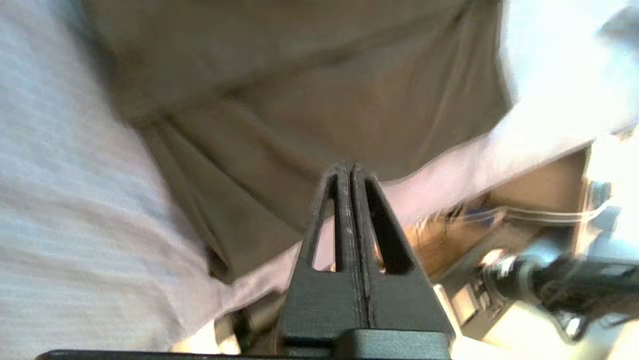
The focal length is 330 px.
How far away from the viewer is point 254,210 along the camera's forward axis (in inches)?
10.41

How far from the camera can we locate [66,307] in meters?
0.220

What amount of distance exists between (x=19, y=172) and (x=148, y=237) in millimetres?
83

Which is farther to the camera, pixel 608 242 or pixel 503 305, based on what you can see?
pixel 608 242

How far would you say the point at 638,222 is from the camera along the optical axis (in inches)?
40.93

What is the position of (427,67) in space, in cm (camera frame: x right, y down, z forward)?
(11.4, -12.3, 34.4)

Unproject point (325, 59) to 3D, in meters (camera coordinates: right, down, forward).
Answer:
(0.005, -0.104, 0.272)

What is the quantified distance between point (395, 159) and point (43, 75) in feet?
0.976

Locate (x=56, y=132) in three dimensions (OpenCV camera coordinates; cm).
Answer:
(-15.4, -2.9, 18.8)

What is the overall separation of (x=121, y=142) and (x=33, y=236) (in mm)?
74

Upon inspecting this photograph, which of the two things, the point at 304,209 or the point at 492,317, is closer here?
the point at 304,209

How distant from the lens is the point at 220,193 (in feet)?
0.807

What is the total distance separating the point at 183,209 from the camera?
237 millimetres

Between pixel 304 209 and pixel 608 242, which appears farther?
pixel 608 242

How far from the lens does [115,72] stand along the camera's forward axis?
197 millimetres

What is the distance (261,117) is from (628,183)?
1286mm

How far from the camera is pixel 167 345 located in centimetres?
28.4

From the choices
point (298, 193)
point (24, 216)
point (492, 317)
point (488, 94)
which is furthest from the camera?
point (492, 317)

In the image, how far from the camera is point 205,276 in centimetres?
27.4

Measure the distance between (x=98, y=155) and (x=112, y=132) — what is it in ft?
0.056

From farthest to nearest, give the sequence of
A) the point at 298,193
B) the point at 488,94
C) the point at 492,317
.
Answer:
the point at 492,317, the point at 488,94, the point at 298,193

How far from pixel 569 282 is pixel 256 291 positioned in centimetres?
47.0

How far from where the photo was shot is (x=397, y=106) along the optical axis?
1.104 ft
